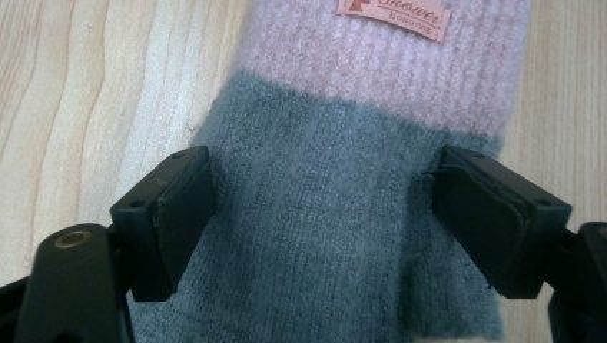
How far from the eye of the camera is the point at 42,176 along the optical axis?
11.4 centimetres

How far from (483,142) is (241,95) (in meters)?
0.070

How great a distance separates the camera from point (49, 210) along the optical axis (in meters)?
0.112

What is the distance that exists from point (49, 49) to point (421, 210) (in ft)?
0.495

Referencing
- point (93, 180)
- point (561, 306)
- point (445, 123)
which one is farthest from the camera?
point (93, 180)

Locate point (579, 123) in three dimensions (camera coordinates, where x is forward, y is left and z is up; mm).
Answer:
(121, -108, 19)

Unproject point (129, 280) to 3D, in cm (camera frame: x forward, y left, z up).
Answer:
(6.3, 3.6, -2.2)

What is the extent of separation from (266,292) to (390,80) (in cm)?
6.8

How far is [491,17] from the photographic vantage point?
8.9 cm

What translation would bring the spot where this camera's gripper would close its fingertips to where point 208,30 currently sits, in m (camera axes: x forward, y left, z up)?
(0.017, 0.043, 0.052)

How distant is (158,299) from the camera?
6.8cm

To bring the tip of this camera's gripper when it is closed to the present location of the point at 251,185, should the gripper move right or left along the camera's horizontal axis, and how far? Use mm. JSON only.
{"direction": "left", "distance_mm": 19}

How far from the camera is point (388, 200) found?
0.087m

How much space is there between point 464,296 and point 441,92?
0.059m

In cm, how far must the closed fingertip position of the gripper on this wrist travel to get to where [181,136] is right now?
5.3

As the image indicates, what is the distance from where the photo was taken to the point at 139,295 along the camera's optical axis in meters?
0.067

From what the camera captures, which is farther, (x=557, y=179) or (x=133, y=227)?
(x=557, y=179)

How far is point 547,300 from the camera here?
0.111 m

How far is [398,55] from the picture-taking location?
86 millimetres

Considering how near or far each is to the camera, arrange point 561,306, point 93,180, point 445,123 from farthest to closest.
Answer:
1. point 93,180
2. point 445,123
3. point 561,306

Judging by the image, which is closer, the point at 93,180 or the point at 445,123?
the point at 445,123

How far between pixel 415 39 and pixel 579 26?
0.095m

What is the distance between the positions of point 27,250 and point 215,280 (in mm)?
75

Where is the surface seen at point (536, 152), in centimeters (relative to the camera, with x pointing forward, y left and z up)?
(11.9, -9.0, 0.8)

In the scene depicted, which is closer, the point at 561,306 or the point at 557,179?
the point at 561,306

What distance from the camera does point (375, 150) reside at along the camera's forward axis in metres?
0.089

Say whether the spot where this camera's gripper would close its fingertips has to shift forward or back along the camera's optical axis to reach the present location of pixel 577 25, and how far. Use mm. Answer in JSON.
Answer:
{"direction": "forward", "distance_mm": 20}
